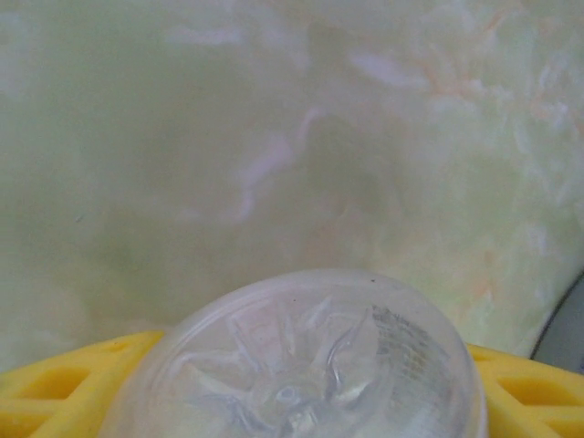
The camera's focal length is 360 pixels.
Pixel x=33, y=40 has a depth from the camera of 8.0cm.
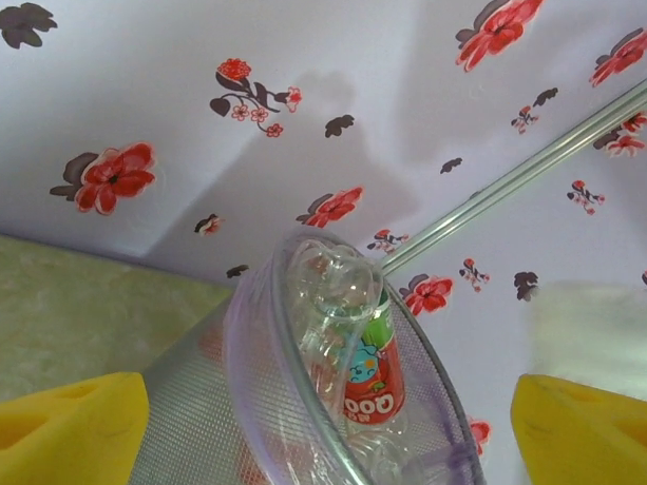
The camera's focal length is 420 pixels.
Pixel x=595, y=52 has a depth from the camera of 62.3cm.
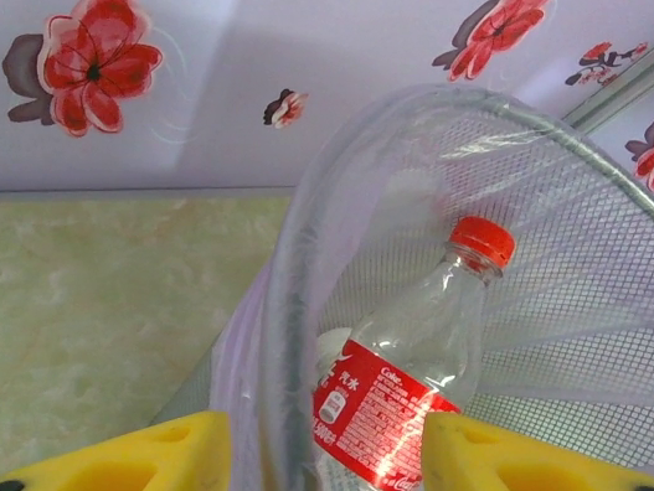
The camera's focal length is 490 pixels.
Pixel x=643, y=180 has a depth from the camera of 61.9cm.
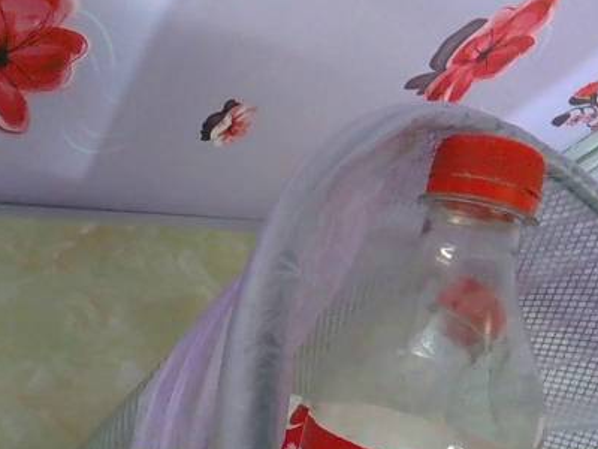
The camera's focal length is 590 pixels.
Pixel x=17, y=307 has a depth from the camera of 35.0cm.
